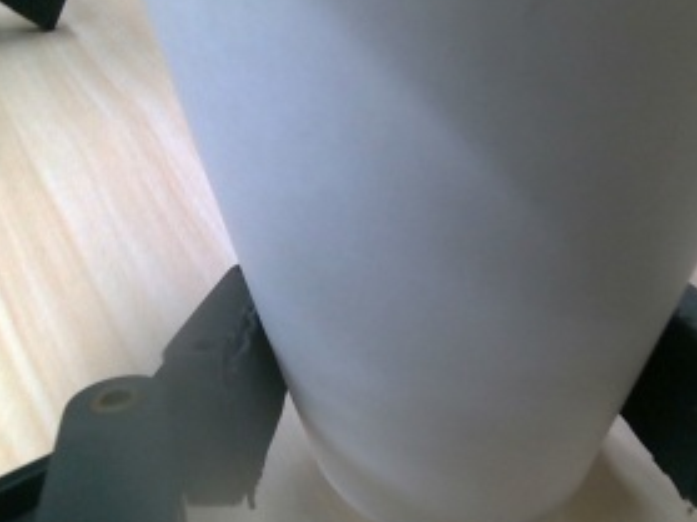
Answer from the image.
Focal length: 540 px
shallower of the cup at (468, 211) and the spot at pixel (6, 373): The cup at (468, 211)
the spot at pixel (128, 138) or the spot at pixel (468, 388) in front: The spot at pixel (468, 388)
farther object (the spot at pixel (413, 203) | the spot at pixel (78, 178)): The spot at pixel (78, 178)
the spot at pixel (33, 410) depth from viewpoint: 5.1 in
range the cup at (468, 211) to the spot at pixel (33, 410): 5.0 in
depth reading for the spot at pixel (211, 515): 4.1 in
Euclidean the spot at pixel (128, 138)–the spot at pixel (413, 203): 7.2 in
